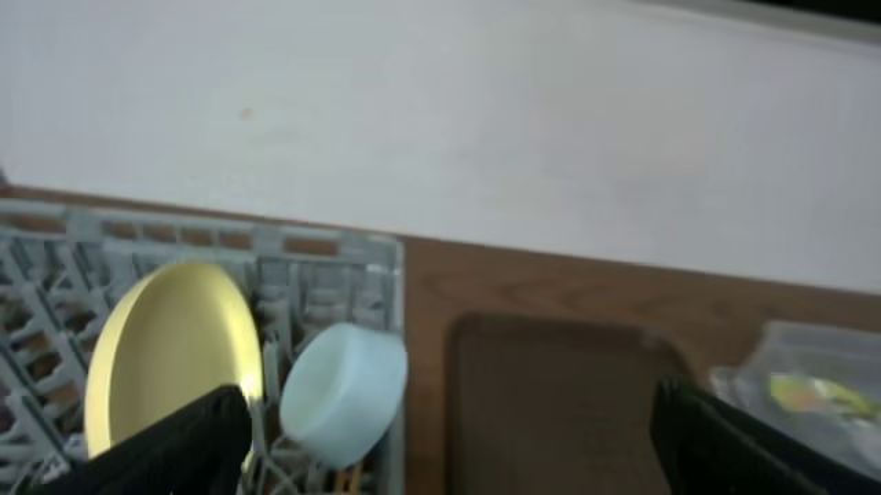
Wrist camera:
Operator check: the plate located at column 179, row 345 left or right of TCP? Left.
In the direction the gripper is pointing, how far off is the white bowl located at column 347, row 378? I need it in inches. 7.1 inches.
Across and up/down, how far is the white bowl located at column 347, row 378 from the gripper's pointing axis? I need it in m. Left: 0.070 metres / down: 0.159 metres.
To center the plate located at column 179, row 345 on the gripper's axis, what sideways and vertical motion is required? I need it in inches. Left: 7.9 inches / down: 5.6 inches.
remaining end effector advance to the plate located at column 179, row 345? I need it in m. 0.198 metres.
